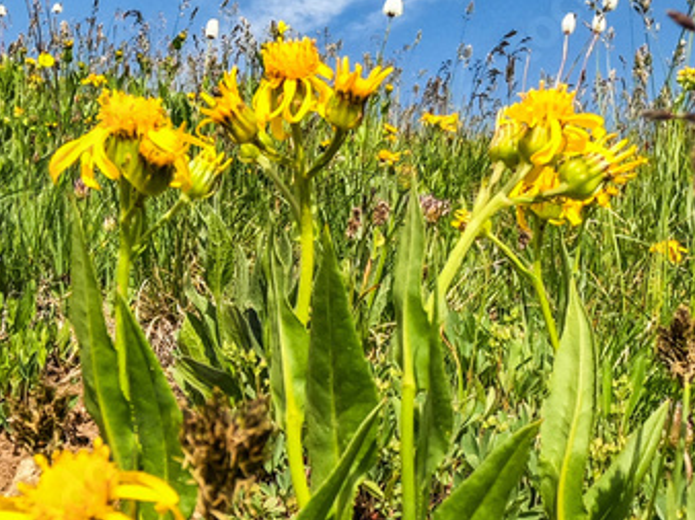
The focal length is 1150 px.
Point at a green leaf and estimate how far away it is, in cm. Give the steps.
Pixel: (422, 348)
Edges: (410, 196), (428, 486)
Size in the image = sqrt((428 - 410)^2 + (486 - 196)^2) = 291 px
Actual size ≈ 7.1 cm
Distance from the camera = focal length * actual size / size in the image = 1150 * 7.1 / 291 = 28.1 cm
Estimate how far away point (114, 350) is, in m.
0.267
